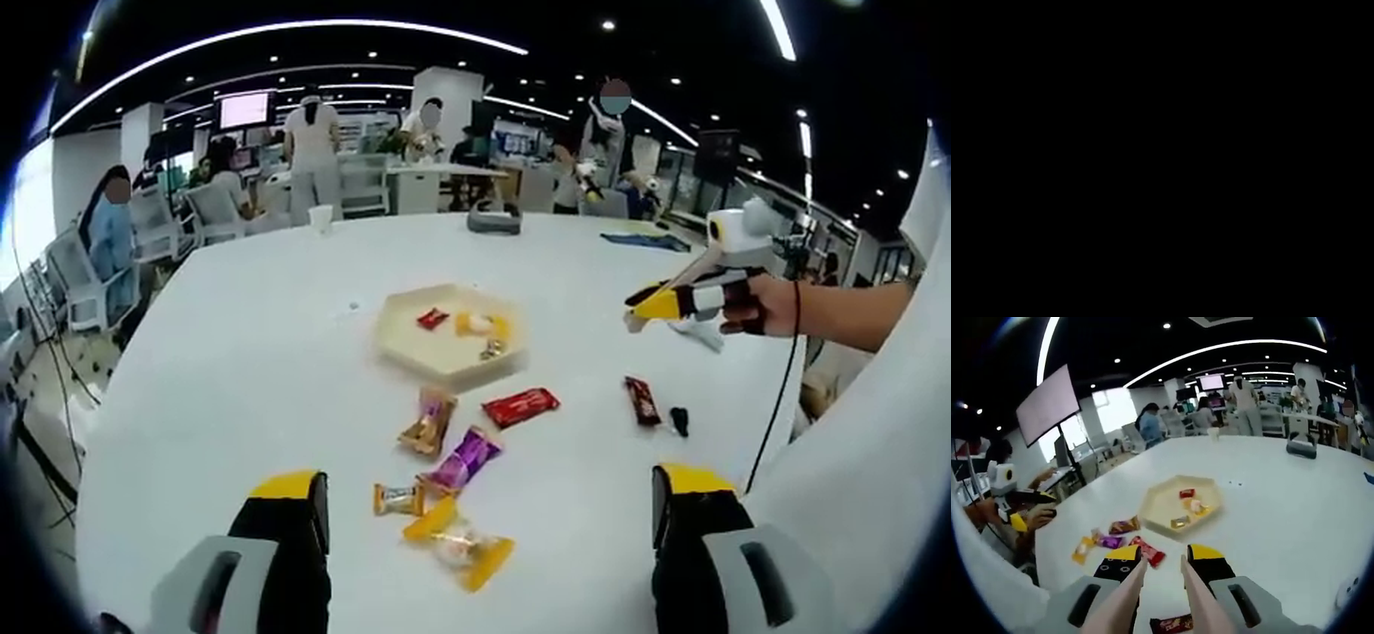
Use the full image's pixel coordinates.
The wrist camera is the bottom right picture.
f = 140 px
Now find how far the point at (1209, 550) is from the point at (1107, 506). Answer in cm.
43.2 cm

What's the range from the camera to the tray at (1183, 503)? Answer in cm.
Maybe 35.0 cm.

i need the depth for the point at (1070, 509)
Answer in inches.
19.6 in from the camera.

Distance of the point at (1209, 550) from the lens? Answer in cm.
The point at (1209, 550) sits about 9.0 cm away.

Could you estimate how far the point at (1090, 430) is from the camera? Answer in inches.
Around 161.1 in.

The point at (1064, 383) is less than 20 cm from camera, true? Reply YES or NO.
NO.

